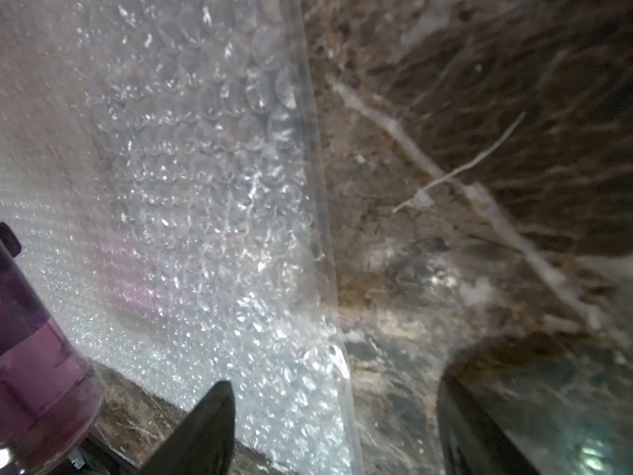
how far to the bubble wrap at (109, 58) from the fingertips
=> 13.7cm
